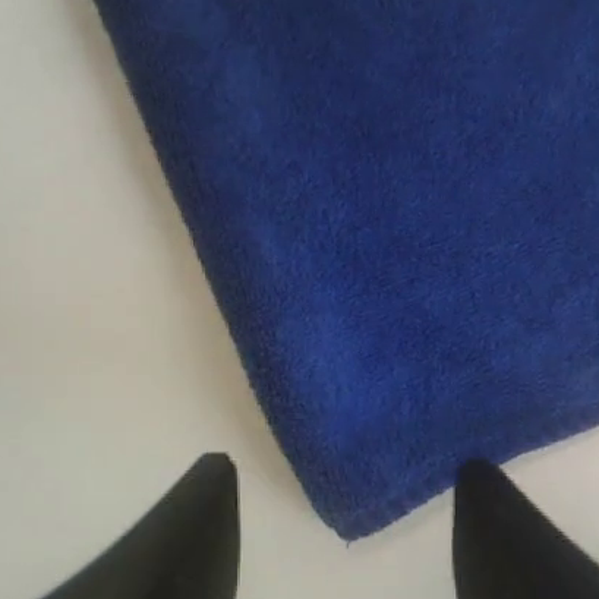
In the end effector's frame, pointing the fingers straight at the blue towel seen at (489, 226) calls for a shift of 4cm right and 3cm up.
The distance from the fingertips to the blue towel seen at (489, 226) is 9cm.
